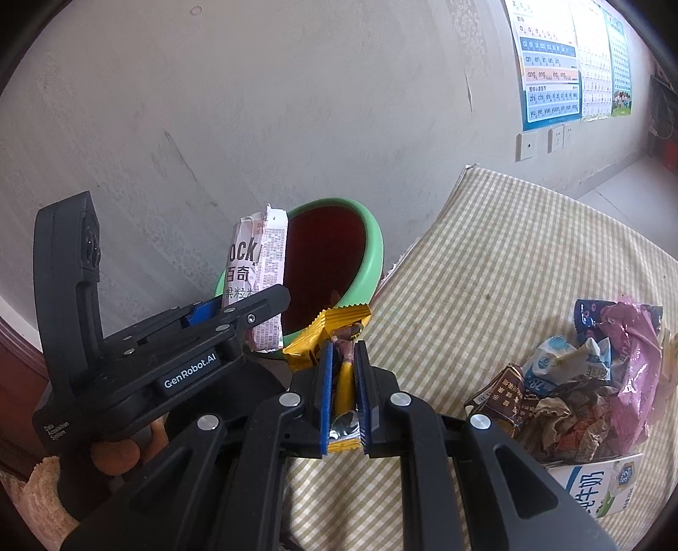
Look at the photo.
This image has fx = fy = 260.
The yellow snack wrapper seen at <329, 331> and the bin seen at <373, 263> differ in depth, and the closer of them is the yellow snack wrapper.
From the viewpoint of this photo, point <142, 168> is 349 mm away.
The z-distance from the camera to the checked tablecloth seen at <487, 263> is 258 mm.
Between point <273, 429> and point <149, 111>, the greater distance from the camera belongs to point <149, 111>.
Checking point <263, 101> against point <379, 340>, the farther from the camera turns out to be point <263, 101>.
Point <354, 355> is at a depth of 107 mm.
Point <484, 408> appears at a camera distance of 153 mm.
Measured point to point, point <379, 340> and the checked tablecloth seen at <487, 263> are 149 mm apart.
